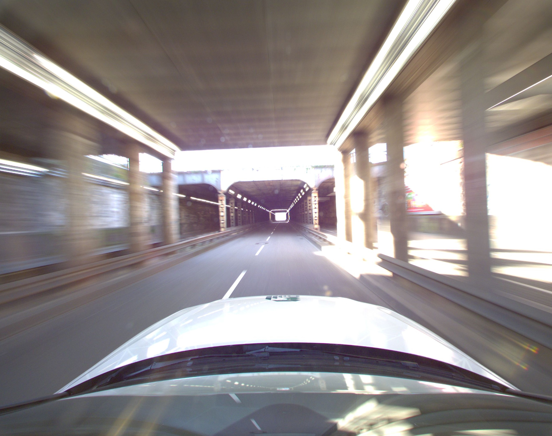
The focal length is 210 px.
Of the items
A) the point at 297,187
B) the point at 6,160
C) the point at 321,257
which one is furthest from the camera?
the point at 297,187

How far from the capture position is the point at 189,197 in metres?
23.7

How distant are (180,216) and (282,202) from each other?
22727 mm

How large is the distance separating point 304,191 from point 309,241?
9.17m

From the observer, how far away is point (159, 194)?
8864 mm

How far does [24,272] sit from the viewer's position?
4446 mm

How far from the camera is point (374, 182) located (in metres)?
5.93

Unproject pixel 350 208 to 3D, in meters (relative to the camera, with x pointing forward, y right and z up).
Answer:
(8.73, 2.97, 0.36)

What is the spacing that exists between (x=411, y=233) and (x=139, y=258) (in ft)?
25.0

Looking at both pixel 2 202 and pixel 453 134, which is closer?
pixel 453 134

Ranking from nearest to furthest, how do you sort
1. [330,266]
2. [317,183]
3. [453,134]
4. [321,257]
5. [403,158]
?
1. [453,134]
2. [403,158]
3. [330,266]
4. [321,257]
5. [317,183]

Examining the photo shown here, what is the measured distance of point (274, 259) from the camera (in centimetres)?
784

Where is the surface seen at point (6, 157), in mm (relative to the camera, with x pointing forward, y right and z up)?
(8775, -11602, 2471)

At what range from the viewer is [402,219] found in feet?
15.4

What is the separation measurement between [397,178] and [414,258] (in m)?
1.86

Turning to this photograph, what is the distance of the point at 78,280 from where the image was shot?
4.40 meters

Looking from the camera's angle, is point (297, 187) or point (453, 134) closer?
point (453, 134)

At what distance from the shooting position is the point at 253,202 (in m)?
33.0

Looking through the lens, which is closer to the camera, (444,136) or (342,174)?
(444,136)

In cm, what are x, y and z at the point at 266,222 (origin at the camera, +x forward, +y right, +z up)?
(5668, -360, -163)

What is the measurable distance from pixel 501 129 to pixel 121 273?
866 cm

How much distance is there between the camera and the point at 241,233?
21039 millimetres

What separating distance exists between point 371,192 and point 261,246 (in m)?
6.79
